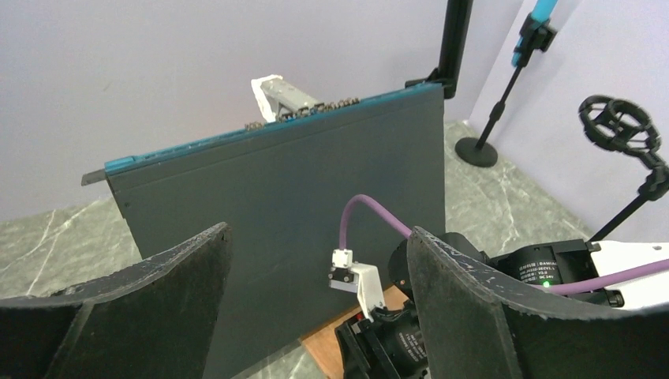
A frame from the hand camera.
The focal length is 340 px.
* **nearest pick (the spot at pixel [156, 69], the spot at pixel [214, 124]):** spot at pixel [156, 69]
* **the spot at pixel [95, 28] camera range (inches):** 18.4
* **the spot at pixel [222, 343] depth (from camera) (inches):** 15.9
* **proximity winner the spot at pixel [531, 69] vs the spot at pixel [153, 318]:** spot at pixel [153, 318]
* **range to the spot at pixel [41, 64] (inches):** 18.3
